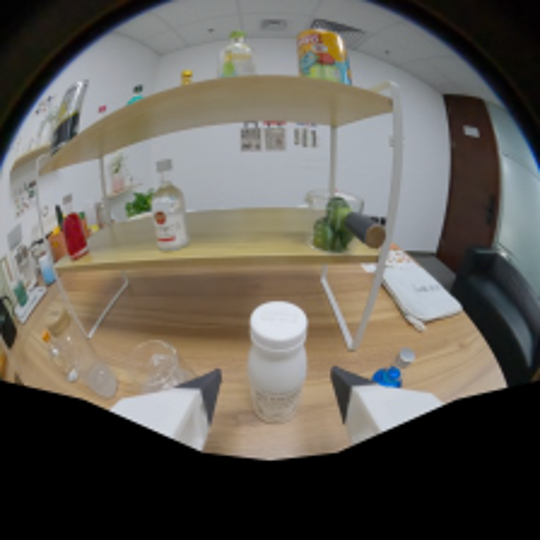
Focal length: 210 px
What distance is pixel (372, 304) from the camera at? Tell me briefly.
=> I'd say 0.24 metres.
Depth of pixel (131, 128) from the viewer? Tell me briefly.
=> It's 0.17 metres away.
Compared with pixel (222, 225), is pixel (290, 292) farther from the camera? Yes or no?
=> yes
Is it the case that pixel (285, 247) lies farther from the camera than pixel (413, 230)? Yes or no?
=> no
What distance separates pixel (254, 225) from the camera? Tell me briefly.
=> About 0.28 metres from the camera.
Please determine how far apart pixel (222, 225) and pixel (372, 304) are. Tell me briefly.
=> Just about 0.23 metres.
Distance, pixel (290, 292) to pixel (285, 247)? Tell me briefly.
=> I'd say 0.21 metres.
